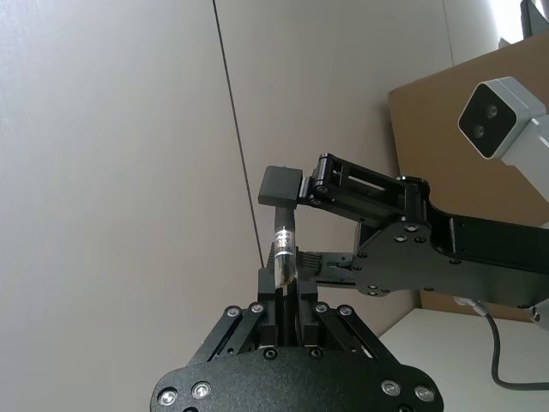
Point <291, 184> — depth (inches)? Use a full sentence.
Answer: The camera is separated from point <291, 184> by 6.2in.
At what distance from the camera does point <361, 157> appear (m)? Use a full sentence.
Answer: The range from the camera to point <361, 157> is 0.726m.
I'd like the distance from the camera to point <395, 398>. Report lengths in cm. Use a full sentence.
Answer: Measured from the camera, point <395, 398> is 9.5cm away.
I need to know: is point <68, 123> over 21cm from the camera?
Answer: Yes
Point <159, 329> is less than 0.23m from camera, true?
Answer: No
